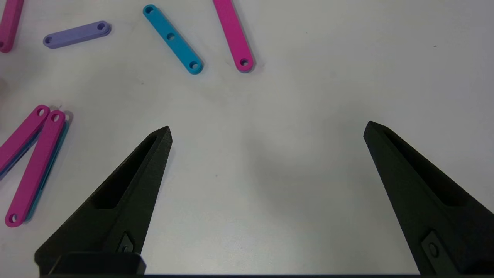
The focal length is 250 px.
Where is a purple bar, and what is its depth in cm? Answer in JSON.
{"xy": [76, 34], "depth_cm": 31.2}
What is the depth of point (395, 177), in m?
0.096
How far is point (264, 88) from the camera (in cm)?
27.2
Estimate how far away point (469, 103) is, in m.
0.244
